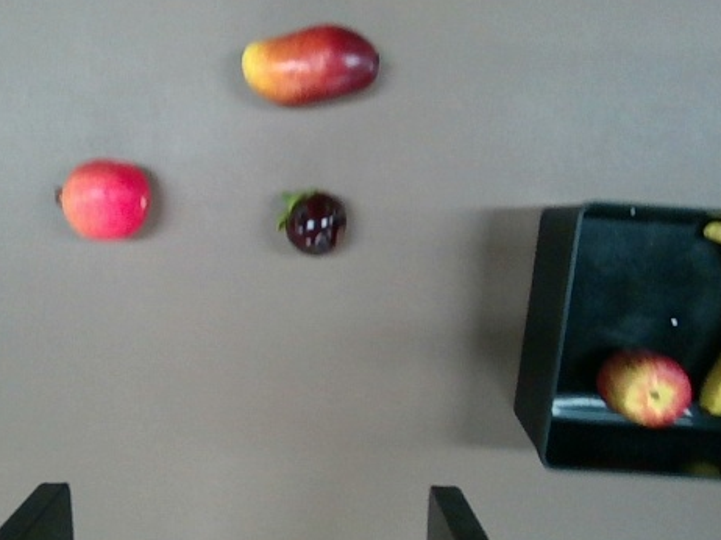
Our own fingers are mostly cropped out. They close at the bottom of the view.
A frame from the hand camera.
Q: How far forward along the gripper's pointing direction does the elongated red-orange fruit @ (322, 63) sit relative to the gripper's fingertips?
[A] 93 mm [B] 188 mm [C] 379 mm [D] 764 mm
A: [C] 379 mm
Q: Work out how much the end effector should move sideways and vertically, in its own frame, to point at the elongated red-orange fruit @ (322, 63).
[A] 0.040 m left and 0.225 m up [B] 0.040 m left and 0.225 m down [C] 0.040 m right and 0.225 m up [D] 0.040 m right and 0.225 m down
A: [C] 0.040 m right and 0.225 m up
